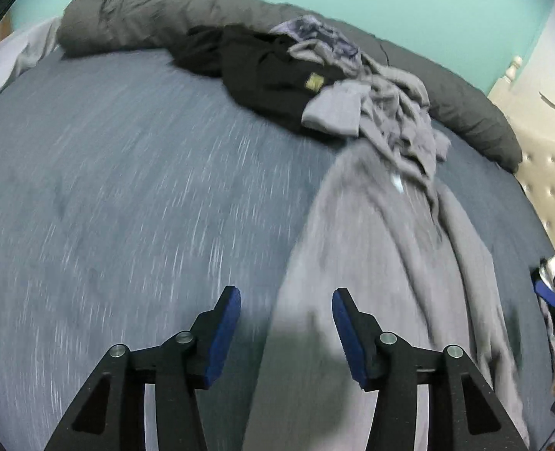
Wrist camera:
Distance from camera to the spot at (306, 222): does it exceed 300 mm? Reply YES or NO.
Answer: NO.
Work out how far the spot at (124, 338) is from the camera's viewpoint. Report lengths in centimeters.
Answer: 12.6 cm.
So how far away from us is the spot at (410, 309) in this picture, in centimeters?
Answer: 20.0 cm.
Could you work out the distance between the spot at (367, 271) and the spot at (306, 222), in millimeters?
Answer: 75 mm.
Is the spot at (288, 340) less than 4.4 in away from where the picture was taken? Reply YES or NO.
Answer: NO.
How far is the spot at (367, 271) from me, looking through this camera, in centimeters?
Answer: 21.1 cm.
